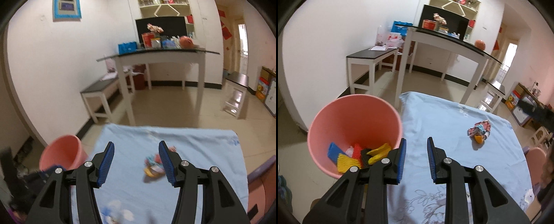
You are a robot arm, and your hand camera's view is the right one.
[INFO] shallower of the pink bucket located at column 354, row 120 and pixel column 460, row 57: The pink bucket located at column 354, row 120
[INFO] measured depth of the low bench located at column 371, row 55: 81.3 centimetres
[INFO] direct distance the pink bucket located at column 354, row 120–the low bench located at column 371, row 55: 80.1 centimetres
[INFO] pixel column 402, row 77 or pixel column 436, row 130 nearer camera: Pixel column 436, row 130
